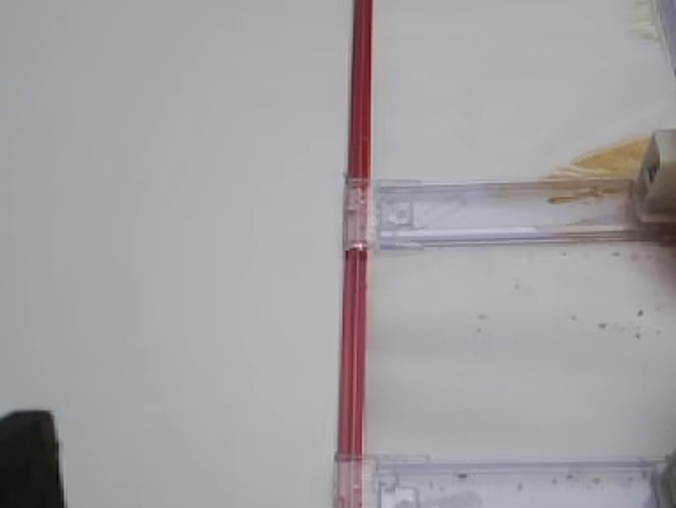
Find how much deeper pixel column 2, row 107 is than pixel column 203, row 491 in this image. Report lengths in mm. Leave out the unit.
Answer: 132
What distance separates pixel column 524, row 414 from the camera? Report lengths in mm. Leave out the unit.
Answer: 346
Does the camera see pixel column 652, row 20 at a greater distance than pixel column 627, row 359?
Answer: yes
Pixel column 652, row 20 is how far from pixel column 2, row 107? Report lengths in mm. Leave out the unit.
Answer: 350
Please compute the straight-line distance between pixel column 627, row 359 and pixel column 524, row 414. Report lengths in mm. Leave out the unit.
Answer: 50
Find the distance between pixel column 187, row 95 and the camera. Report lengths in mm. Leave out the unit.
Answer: 466
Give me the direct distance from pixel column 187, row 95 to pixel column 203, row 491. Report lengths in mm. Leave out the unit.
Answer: 218
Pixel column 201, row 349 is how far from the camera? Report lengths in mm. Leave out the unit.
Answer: 378
